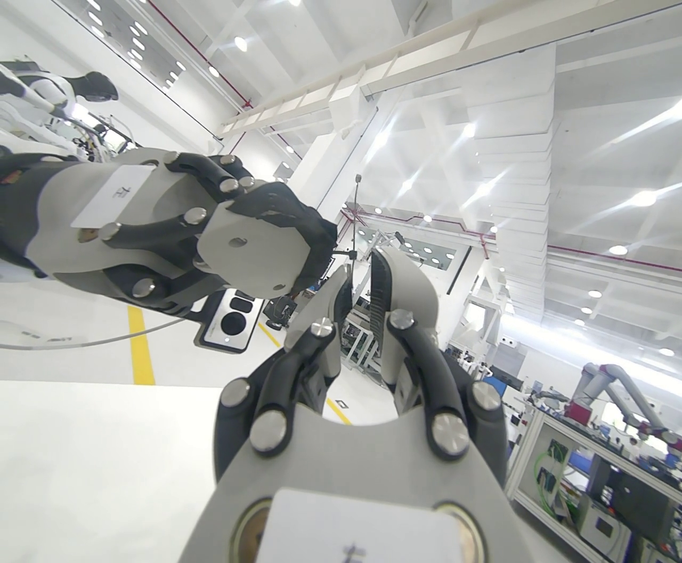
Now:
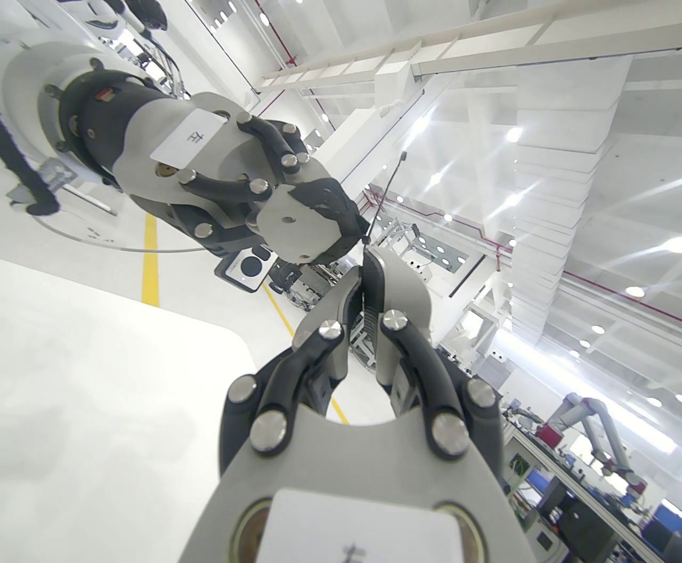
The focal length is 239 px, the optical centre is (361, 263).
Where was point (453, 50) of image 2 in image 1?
[395, 67]
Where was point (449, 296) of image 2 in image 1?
[447, 293]
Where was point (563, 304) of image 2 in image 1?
[556, 277]
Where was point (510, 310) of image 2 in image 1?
[508, 293]
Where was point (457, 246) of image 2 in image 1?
[443, 243]
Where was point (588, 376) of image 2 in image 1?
[598, 341]
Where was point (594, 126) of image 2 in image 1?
[539, 109]
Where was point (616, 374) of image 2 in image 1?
[624, 333]
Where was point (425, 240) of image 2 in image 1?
[411, 244]
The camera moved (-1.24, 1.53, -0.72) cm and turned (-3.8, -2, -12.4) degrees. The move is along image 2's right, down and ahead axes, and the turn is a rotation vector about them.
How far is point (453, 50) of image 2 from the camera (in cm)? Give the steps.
Match in image 1: (395, 67)
Lens distortion: small
With the camera's turn undone = (395, 67) rotated by (3.8, 2, 12.4) degrees = (452, 51)
Parallax in x = 452 - 453 = -1 px, too small to triangulate
Estimated depth ≈ 309.7 cm
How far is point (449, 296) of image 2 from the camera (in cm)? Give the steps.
Match in image 1: (447, 293)
Lens distortion: small
With the camera's turn undone = (447, 293) rotated by (3.8, 2, 12.4) degrees = (449, 296)
Parallax in x = 449 - 449 = 0 px, too small to triangulate
Estimated depth ≈ 664.2 cm
